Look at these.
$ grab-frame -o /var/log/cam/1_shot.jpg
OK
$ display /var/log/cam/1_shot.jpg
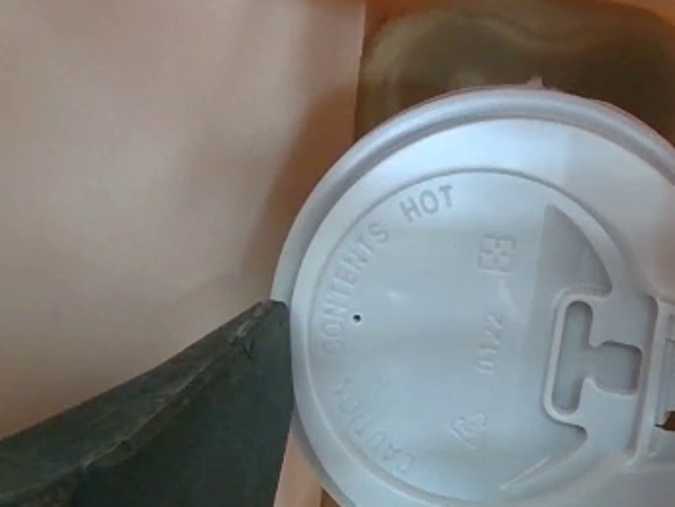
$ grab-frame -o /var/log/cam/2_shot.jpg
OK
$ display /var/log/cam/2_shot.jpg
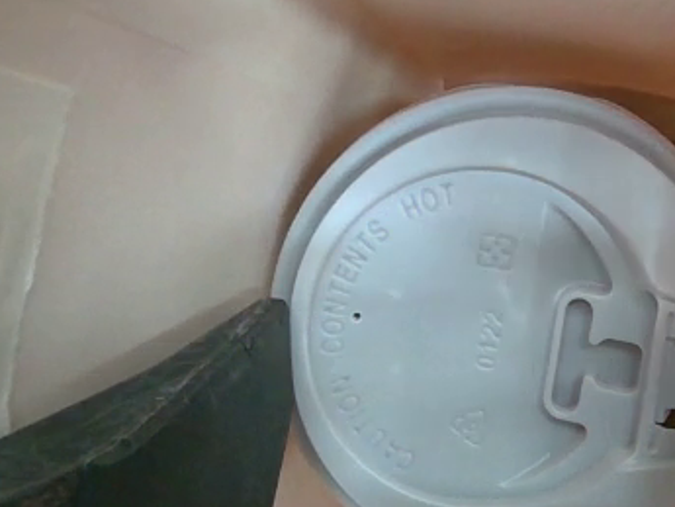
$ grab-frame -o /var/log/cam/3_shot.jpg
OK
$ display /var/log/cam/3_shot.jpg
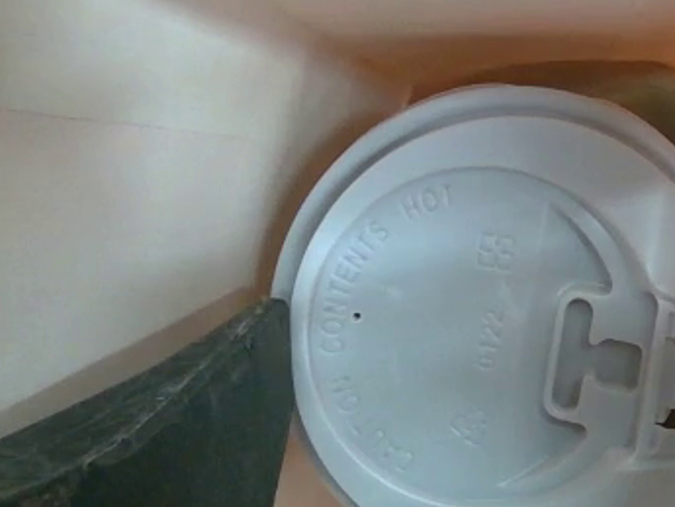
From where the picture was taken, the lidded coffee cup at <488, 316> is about 14.3 centimeters away.
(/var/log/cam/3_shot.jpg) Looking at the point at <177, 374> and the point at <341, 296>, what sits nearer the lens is the point at <177, 374>.
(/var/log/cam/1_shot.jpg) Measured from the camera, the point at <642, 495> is 13.5 centimeters away.
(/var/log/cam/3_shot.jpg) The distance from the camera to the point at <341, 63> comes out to 16.6 centimeters.
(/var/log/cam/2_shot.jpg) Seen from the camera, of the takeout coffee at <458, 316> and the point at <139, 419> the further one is the takeout coffee at <458, 316>.
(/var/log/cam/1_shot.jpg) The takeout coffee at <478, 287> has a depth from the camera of 14.3 centimeters.
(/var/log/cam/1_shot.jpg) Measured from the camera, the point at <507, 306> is 14.2 centimeters away.
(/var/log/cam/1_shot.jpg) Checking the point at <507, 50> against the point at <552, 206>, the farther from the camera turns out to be the point at <507, 50>.
